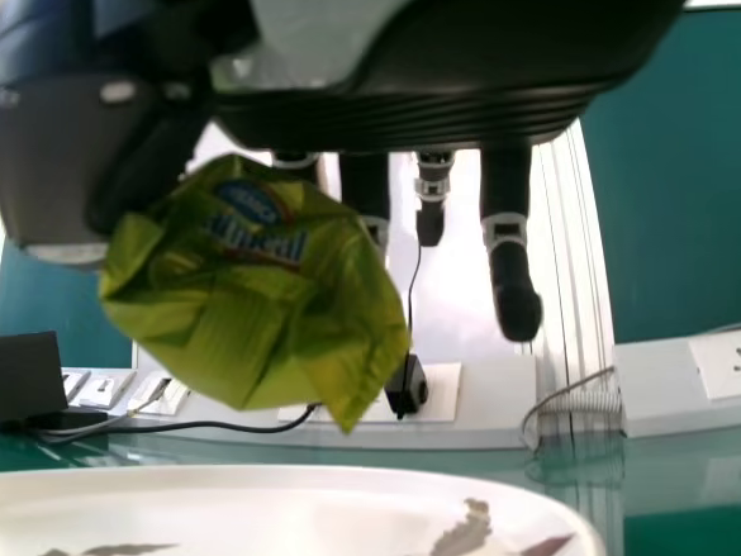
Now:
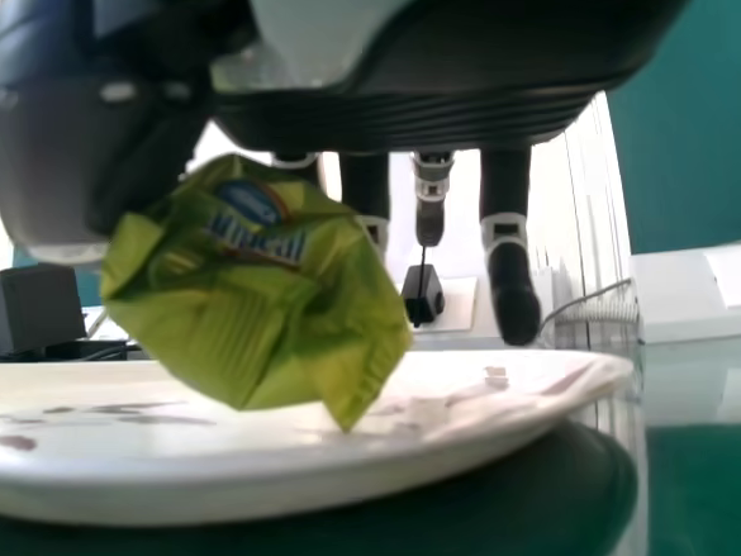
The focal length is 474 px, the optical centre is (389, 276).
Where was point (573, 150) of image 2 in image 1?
[558, 236]
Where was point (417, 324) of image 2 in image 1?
[400, 415]
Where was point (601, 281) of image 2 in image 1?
[584, 370]
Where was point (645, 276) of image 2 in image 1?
[628, 365]
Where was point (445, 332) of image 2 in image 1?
[428, 423]
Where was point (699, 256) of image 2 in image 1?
[683, 345]
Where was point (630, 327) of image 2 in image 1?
[613, 418]
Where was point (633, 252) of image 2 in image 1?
[617, 341]
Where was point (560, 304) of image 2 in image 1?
[544, 396]
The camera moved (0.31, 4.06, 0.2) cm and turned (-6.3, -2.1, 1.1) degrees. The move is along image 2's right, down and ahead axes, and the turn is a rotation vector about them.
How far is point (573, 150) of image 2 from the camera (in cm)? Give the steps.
Match in image 1: (558, 236)
Lens distortion: too large to triangulate
Depth ≈ 55.6 cm
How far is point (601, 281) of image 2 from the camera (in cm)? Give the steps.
Match in image 1: (584, 370)
Lens distortion: too large to triangulate
Depth ≈ 52.8 cm
